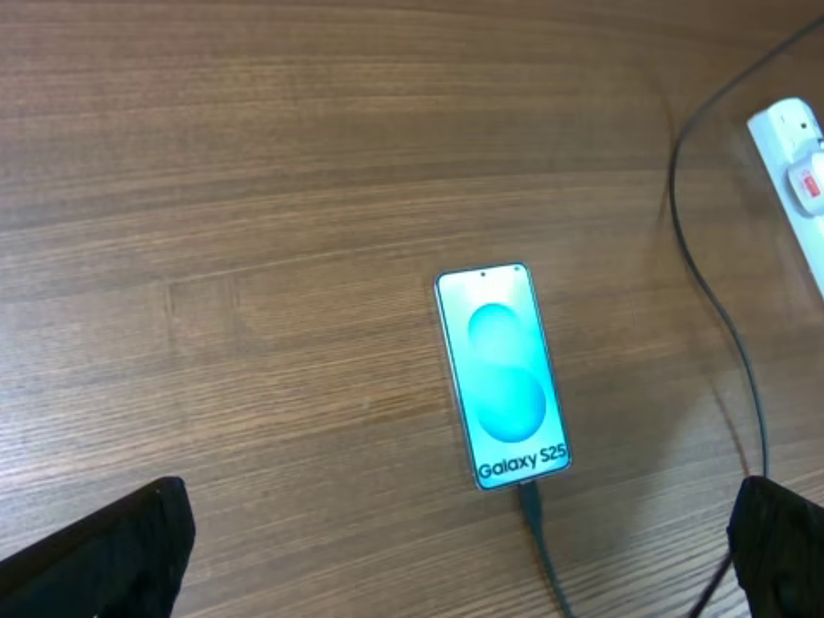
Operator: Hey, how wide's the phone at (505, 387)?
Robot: I'd estimate 6.8 cm.
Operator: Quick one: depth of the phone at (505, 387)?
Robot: It's 37.6 cm away.
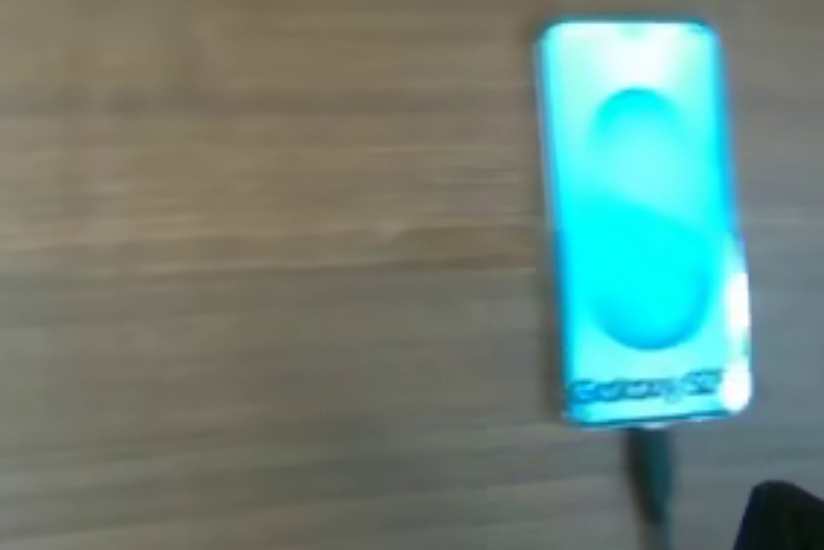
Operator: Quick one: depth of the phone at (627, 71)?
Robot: It's 34.4 cm away.
